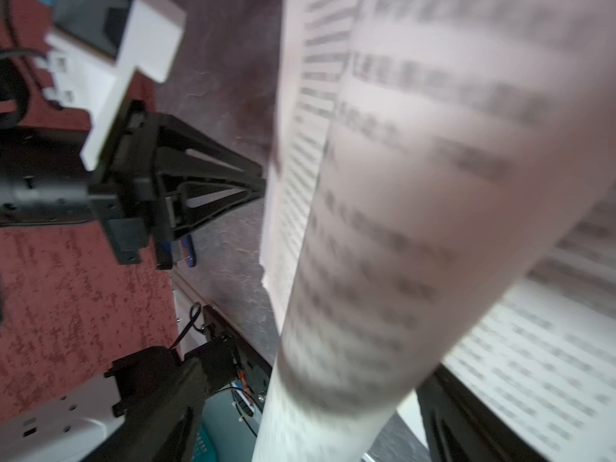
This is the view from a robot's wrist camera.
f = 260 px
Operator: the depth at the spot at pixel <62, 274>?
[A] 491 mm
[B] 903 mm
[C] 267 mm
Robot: [A] 491 mm
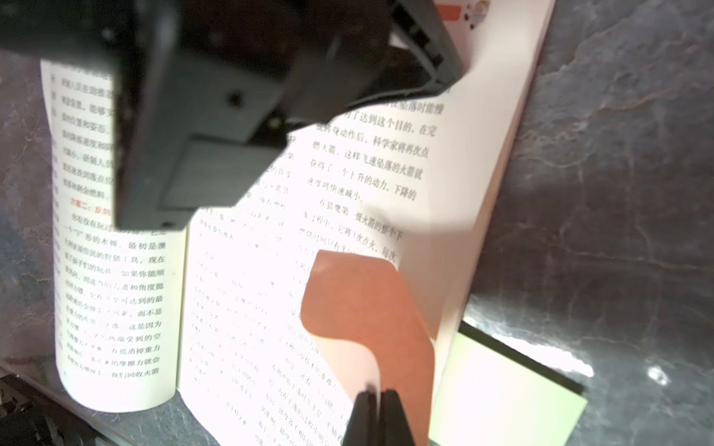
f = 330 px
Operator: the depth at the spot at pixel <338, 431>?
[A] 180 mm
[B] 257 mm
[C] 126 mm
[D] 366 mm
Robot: [A] 180 mm
